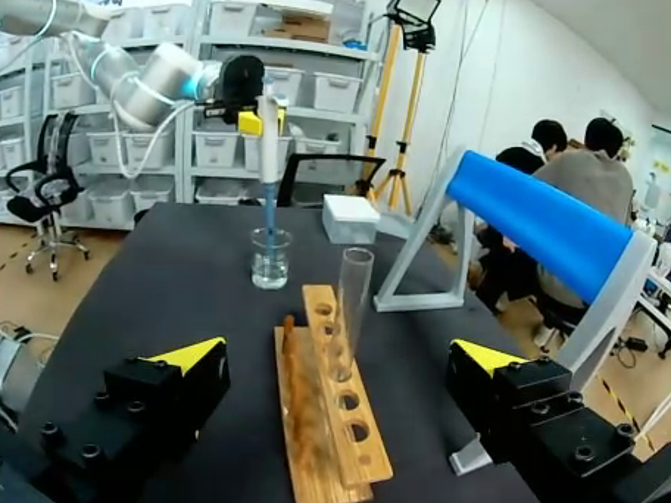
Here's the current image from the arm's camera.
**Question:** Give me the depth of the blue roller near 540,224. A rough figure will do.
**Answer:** Around 25 cm.

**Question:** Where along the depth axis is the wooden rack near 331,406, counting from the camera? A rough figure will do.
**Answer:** Around 23 cm.

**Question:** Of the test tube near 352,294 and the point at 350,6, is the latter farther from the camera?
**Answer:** Yep.

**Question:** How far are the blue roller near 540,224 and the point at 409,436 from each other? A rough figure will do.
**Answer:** Around 26 cm.

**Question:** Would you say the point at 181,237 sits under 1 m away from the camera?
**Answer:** Yep.

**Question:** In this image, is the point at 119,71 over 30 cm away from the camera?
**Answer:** Yep.

